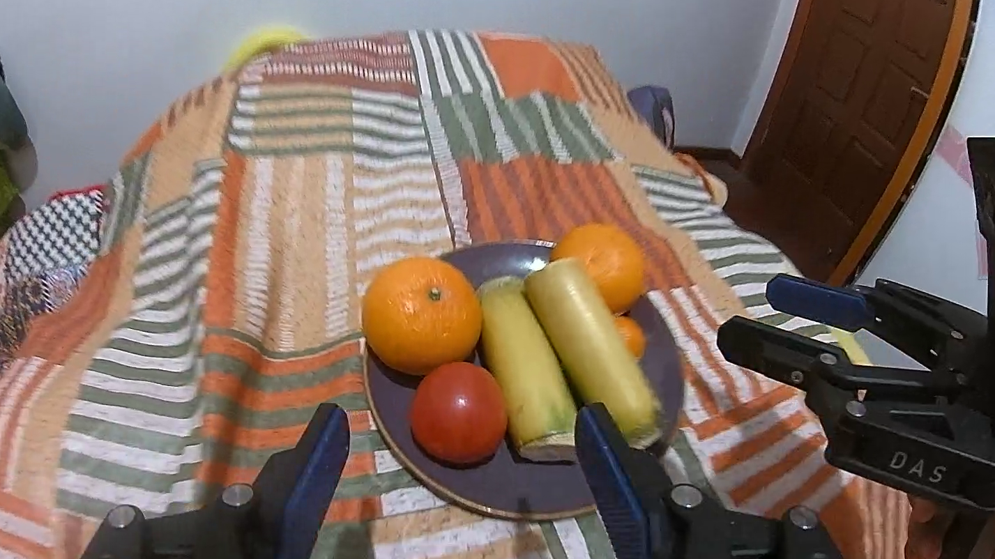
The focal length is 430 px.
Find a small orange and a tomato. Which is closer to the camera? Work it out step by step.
Small orange: at (422, 314), depth: about 21.7 cm
Tomato: at (457, 418), depth: about 19.2 cm
Compare the depths: 19.2 < 21.7
Closer: tomato
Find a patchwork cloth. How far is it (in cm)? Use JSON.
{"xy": [321, 164], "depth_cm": 35.1}
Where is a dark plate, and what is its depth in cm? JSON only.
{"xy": [503, 488], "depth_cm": 19.9}
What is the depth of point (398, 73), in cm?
44.7
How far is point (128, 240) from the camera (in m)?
0.316
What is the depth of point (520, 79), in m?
0.495
